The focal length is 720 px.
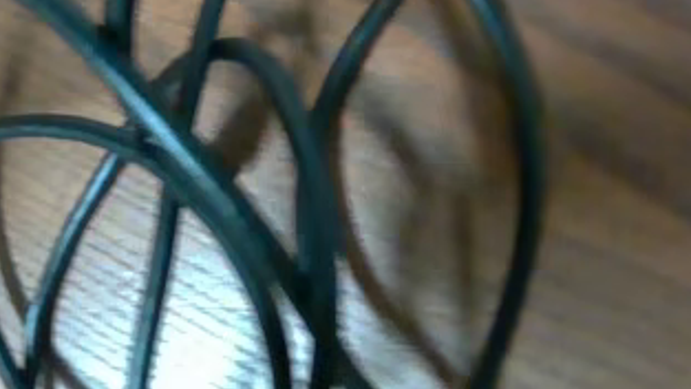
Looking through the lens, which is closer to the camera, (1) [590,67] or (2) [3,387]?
(1) [590,67]

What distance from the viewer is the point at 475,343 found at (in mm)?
155

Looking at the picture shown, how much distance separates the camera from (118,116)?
0.550ft

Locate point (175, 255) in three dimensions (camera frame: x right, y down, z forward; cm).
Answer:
(-4.0, 1.4, 16.5)

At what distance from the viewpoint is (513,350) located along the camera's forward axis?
154mm

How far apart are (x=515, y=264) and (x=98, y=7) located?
112 millimetres

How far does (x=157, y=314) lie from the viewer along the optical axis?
165mm

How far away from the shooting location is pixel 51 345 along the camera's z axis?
0.171 meters

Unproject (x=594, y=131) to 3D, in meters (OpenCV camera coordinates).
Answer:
(0.047, -0.012, 0.151)

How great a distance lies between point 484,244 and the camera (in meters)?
0.154

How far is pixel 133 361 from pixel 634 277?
0.110 metres

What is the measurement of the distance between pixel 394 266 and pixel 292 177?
2.9 cm

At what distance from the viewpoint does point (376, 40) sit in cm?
15.7

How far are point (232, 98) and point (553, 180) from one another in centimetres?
7.0

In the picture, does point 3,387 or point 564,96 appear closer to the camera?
point 564,96

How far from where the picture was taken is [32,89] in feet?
0.562

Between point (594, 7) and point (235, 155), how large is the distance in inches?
3.07

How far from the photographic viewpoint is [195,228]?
164 mm

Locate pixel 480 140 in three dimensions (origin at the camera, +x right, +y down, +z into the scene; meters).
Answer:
(0.027, -0.011, 0.154)

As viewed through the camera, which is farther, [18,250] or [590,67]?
[18,250]

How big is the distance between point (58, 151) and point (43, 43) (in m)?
0.027
